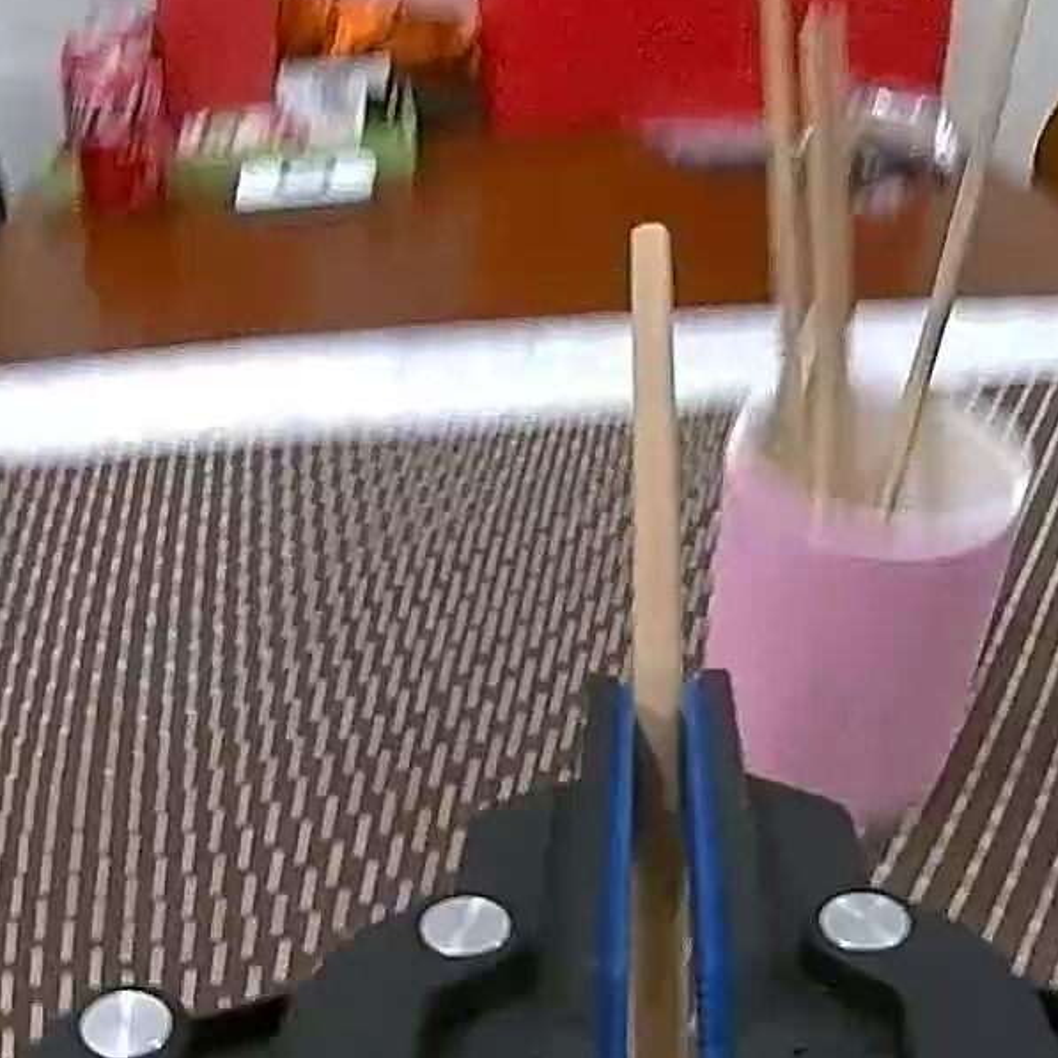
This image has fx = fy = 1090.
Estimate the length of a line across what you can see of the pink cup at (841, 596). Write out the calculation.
True size ≈ 7.7 cm
Edge pixels: (714, 564), (987, 634)
Size in pixels = √((987 - 714)² + (634 - 564)²) = 282 px
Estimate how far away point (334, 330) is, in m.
0.56
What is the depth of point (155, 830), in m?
0.28
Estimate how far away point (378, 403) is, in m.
0.49
